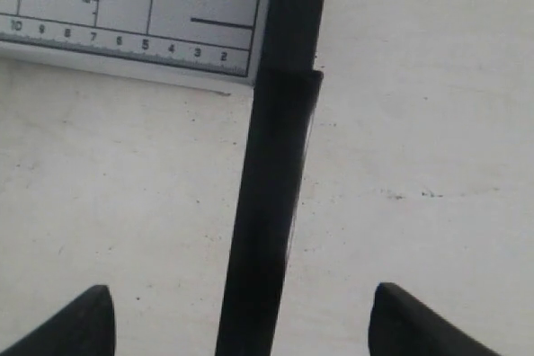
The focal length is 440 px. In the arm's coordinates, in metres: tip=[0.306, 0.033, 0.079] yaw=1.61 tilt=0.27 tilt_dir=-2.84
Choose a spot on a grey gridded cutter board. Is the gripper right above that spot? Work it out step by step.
Grey gridded cutter board: pixel (187, 42)
Going straight down, the gripper lands at: (245, 297)
Error right in the picture: about -0.026 m
Error up in the picture: about 0.085 m
Picture right, in the arm's axes = (cos(yaw), sin(yaw)) = (cos(1.61), sin(1.61)) = (-0.039, 0.999)
Picture up, in the arm's axes = (-sin(yaw), cos(yaw)) = (-0.999, -0.039)
Move = error right * picture right + error up * picture up = -0.026 * (-0.039, 0.999) + 0.085 * (-0.999, -0.039) = (-0.084, -0.029) m
New position = tip + move = (0.306, 0.033) + (-0.084, -0.029) = (0.222, 0.004) m
Length of the move = sqrt((-0.084)^2 + (-0.029)^2) = 0.089 m
Lined up (within 0.02 m)? 0.089 >= 0.02, so no
